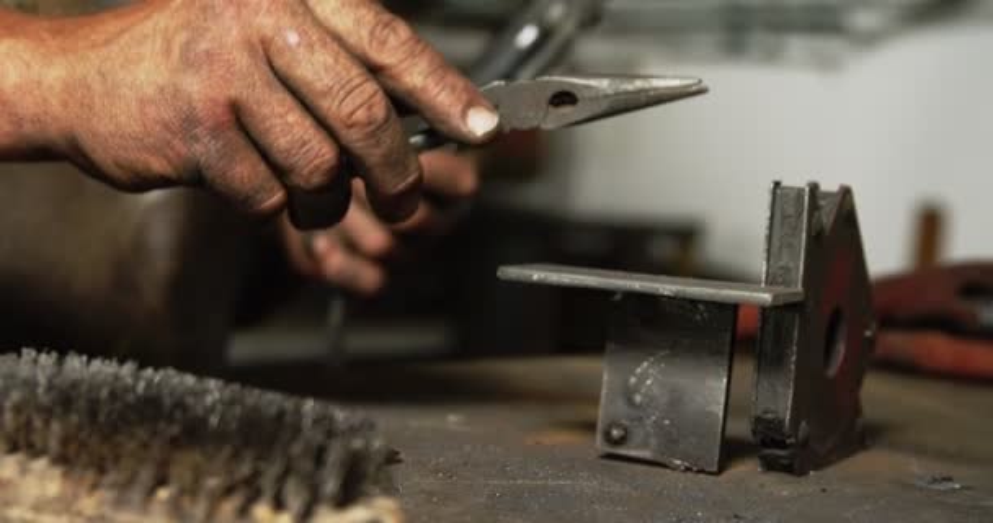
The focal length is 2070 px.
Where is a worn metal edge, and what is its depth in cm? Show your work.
Position in the image: (650, 283)
Edges: (497, 273), (801, 299)
Apparent size = √((801 − 497)² + (299 − 273)²) = 305 px
Physical size ≈ 12.5 cm
Distance = focal length × physical size ÷ apparent size = 2070 × 12.5 ÷ 305 = 84.8 cm
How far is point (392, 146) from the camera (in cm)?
89.5
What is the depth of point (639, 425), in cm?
88.4
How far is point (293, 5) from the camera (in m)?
0.856
